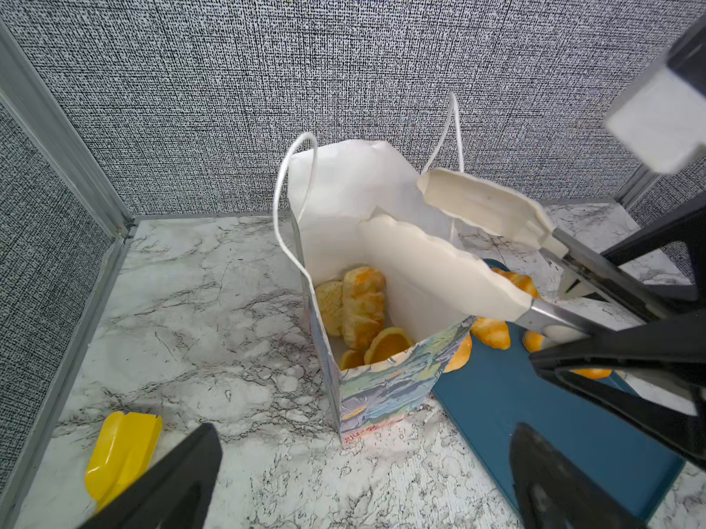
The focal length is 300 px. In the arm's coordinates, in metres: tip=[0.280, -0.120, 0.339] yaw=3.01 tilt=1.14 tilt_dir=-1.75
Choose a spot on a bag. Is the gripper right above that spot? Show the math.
Bag: pixel (353, 179)
Going straight down, the gripper lands at: (333, 502)
Gap right in the picture ~ 0.005 m
Gap up in the picture ~ 0.279 m
Picture right, in the arm's axes = (cos(yaw), sin(yaw)) = (cos(3.01), sin(3.01)) = (-0.991, 0.131)
Picture up, in the arm's axes = (-sin(yaw), cos(yaw)) = (-0.131, -0.991)
Move = gap right * picture right + gap up * picture up = 0.005 * (-0.991, 0.131) + 0.279 * (-0.131, -0.991) = (-0.042, -0.276) m
New position = tip + move = (0.280, -0.120) + (-0.042, -0.276) = (0.238, -0.396) m
Length of the move = sqrt((-0.042)**2 + (-0.276)**2) = 0.279 m
Lined up (within 0.02 m)? 0.279 >= 0.02, so no
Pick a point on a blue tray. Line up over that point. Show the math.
Blue tray: pixel (491, 395)
Going straight down, the gripper lands at: (333, 502)
Gap right in the picture ~ 0.227 m
Gap up in the picture ~ 0.117 m
Picture right, in the arm's axes = (cos(yaw), sin(yaw)) = (cos(3.01), sin(3.01)) = (-0.991, 0.131)
Picture up, in the arm's axes = (-sin(yaw), cos(yaw)) = (-0.131, -0.991)
Move = gap right * picture right + gap up * picture up = 0.227 * (-0.991, 0.131) + 0.117 * (-0.131, -0.991) = (-0.240, -0.086) m
New position = tip + move = (0.280, -0.120) + (-0.240, -0.086) = (0.040, -0.206) m
Length of the move = sqrt((-0.240)**2 + (-0.086)**2) = 0.255 m
Lined up already (within 0.02 m)? 0.255 >= 0.02, so no
